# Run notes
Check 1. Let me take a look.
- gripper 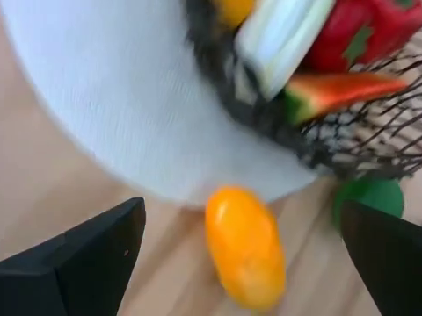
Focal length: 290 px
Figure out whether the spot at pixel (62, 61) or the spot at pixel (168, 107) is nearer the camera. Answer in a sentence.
Measured from the camera, the closer of the spot at pixel (168, 107) and the spot at pixel (62, 61) is the spot at pixel (62, 61).
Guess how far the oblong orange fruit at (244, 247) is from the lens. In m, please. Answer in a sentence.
The oblong orange fruit at (244, 247) sits 0.20 metres from the camera.
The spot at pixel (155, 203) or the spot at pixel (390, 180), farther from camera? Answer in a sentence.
Ranking the spot at pixel (155, 203) and the spot at pixel (390, 180) by depth, the farther comes out as the spot at pixel (390, 180).
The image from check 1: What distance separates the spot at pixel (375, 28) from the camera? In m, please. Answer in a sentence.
The spot at pixel (375, 28) is at a depth of 0.25 metres.
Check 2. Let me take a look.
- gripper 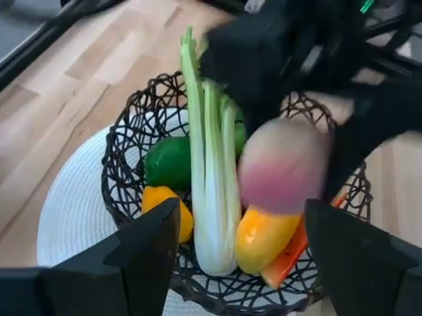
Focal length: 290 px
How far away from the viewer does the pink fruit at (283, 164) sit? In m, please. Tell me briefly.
The depth of the pink fruit at (283, 164) is 0.16 metres.
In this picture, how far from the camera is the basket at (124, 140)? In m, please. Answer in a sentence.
From where the picture was taken, the basket at (124, 140) is about 0.33 metres away.
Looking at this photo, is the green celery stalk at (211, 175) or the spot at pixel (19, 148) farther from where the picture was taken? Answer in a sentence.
Of the green celery stalk at (211, 175) and the spot at pixel (19, 148), the more remote from the camera is the spot at pixel (19, 148).
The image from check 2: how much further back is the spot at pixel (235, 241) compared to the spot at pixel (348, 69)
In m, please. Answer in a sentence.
Behind the spot at pixel (348, 69), at a greater camera distance, sits the spot at pixel (235, 241), by 0.13 metres.
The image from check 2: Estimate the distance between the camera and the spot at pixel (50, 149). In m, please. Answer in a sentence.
The camera is separated from the spot at pixel (50, 149) by 0.40 metres.
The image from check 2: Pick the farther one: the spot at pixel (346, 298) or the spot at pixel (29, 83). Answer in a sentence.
Between the spot at pixel (346, 298) and the spot at pixel (29, 83), the more distant from the lens is the spot at pixel (29, 83).
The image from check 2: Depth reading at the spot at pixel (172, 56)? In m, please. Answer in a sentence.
From the lens, the spot at pixel (172, 56) is about 0.53 metres away.
